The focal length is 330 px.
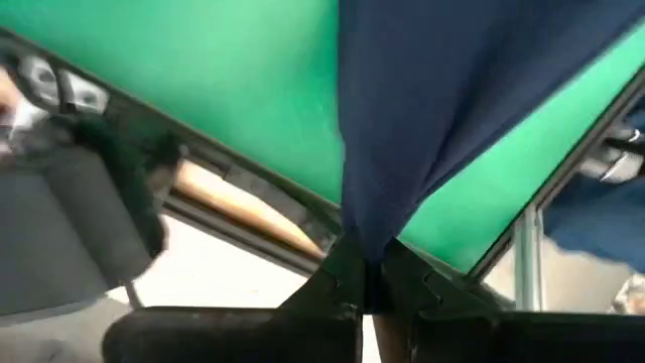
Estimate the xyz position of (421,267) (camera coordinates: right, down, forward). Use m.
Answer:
(0.022, 0.019, 0.074)

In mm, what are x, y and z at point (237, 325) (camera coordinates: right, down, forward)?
(-9, 15, 35)

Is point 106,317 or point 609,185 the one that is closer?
point 106,317

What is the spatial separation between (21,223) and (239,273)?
8.76 inches

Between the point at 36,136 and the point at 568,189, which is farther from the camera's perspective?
the point at 568,189

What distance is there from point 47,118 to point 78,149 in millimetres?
32

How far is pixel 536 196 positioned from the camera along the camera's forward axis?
0.358 m

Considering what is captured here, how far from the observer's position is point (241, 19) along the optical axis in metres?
0.249

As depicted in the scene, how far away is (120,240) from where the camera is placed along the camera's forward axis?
0.481 ft

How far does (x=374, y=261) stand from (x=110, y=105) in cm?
24.3

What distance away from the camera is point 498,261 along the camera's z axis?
0.372 meters

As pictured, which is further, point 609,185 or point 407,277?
point 609,185

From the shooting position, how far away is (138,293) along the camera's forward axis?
0.315 m

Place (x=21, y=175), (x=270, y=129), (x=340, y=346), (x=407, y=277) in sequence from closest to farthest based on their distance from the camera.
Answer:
(x=340, y=346) → (x=407, y=277) → (x=21, y=175) → (x=270, y=129)

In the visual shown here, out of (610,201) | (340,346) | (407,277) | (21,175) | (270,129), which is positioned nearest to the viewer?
(340,346)

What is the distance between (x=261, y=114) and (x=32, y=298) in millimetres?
196

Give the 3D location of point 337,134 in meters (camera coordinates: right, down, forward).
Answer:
(0.011, -0.045, 0.295)

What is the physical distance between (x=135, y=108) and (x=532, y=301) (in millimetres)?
394

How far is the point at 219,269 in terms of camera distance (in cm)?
31.7

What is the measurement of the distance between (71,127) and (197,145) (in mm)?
121

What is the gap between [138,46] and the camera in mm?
245

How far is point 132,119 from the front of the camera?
22.8cm

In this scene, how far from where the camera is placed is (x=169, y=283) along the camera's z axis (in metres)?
0.315
